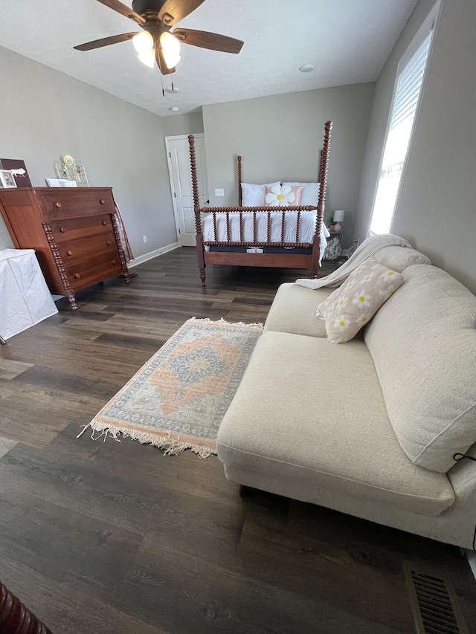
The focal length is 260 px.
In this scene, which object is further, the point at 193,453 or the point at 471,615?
the point at 193,453

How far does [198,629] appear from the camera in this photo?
0.74m

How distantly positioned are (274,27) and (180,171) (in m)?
3.22

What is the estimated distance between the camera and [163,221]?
5.13 metres

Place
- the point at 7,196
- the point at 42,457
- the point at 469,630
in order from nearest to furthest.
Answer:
the point at 469,630
the point at 42,457
the point at 7,196

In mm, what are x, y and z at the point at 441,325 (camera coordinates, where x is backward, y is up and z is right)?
(-815, -28, 647)

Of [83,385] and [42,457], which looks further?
[83,385]

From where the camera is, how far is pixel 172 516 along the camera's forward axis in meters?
1.00

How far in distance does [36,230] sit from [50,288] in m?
0.61

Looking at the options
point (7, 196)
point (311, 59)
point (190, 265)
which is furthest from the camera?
point (190, 265)

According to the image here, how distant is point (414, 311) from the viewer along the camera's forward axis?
972 mm

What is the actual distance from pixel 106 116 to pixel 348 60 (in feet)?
10.5

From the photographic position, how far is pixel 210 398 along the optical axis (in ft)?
5.05

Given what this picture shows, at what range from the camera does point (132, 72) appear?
2984 millimetres

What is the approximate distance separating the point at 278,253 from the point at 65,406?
2.42 meters

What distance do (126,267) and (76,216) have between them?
0.90m

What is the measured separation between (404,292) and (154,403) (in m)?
1.43

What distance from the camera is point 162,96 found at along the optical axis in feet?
12.4

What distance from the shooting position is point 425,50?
181 centimetres

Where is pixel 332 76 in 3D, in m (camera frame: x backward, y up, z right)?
(-3.40, 3.20, 1.26)

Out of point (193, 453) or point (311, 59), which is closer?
point (193, 453)

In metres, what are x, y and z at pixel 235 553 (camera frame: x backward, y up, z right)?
(-0.89, -0.82, -0.01)

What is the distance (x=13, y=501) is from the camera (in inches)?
41.9
